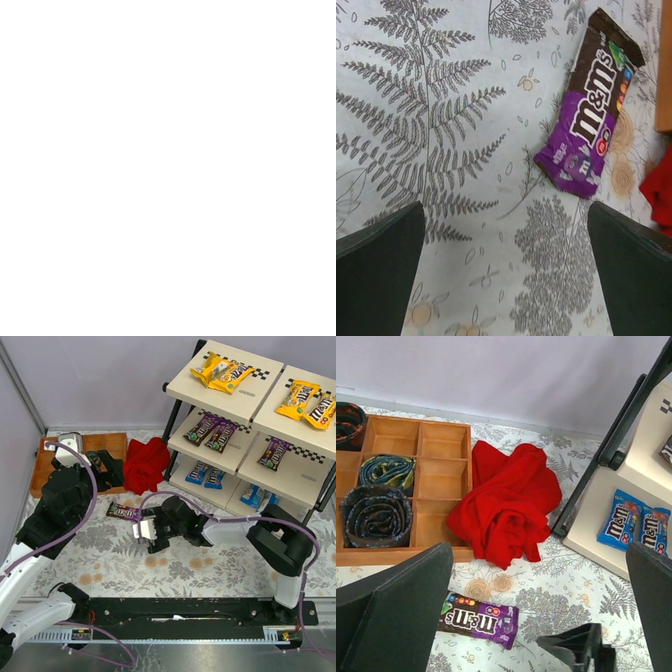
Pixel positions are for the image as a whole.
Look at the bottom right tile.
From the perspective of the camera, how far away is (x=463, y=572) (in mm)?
484

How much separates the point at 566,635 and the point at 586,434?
501 mm

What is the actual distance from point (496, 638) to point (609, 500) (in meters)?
0.335

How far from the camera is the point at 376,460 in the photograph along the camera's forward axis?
0.502 metres

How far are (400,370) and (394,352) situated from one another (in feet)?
0.118

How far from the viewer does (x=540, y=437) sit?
682 millimetres

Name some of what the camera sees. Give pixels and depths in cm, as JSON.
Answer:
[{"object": "bag", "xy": [477, 619], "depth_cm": 42.9}]

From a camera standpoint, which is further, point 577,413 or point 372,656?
point 577,413

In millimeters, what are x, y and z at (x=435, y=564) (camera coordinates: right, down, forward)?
(-27, 25, 128)

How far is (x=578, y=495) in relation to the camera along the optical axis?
0.517 m

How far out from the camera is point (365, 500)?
457 mm

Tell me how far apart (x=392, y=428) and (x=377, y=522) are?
0.660ft

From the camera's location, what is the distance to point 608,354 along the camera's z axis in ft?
1.841

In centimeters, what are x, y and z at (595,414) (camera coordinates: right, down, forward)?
(21.2, -20.7, 67.7)

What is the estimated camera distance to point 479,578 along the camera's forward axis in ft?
1.584

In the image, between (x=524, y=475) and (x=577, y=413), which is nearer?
(x=524, y=475)

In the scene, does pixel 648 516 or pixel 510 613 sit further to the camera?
pixel 648 516

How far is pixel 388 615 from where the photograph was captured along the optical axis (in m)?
0.091
